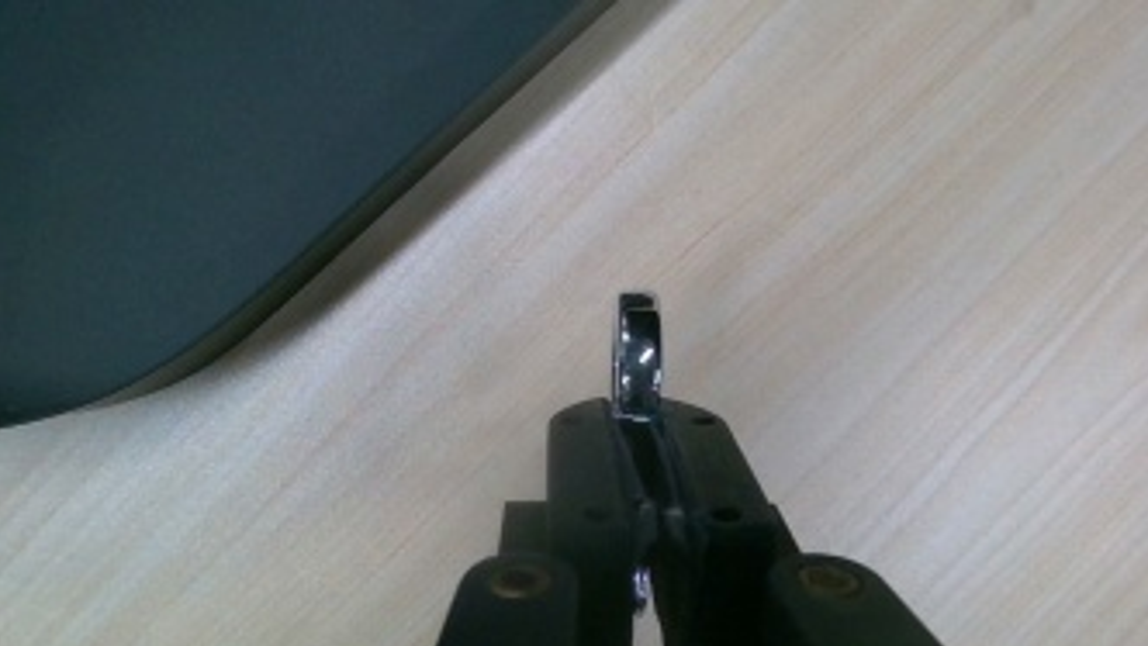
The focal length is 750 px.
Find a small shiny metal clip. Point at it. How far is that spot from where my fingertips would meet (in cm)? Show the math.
Where the fingertips would meet: pixel (624, 464), depth: about 11.4 cm
Small shiny metal clip: pixel (637, 354), depth: about 11.4 cm
Ahead = object depth - fingertip depth = 11.4 - 11.4 = 0.0 cm
Right of the fingertips: about 0.2 cm
Down from the fingertips: about -1.7 cm
Distance = sqrt(ahead^2 + right^2 + down^2) = sqrt(0.0^2 + 0.2^2 + (-1.7)^2) = 1.7 cm
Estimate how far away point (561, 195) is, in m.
0.17
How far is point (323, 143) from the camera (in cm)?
15.7
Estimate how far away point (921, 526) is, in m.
0.19
